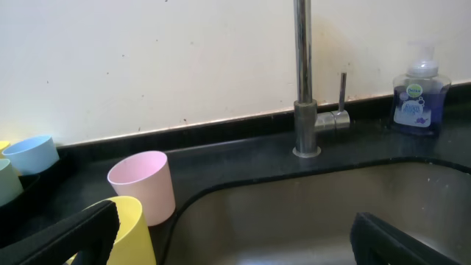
- After swapping the positions of the yellow cup seen at column 133, row 250 and the soap bottle seen at column 421, row 85 in an editor, which side of the soap bottle seen at column 421, row 85 is the yellow cup seen at column 133, row 250 on, right or left?
- Right.
- To avoid crossing, the arm entering from the image's right edge should take which object, the soap bottle seen at column 421, row 85 or the yellow cup seen at column 133, row 250?
- The soap bottle.
- Would the camera flash's light be stronger by the time it reached the soap bottle seen at column 421, row 85 than at the yellow cup seen at column 133, row 250?
- No.
- To centre the pink cup seen at column 149, row 183, which direction would be productive to pan, right or left?
- Left.
- If a wipe transition reveals the image starting from the left edge, is the gripper revealed before or after the pink cup seen at column 149, row 183?
- After.
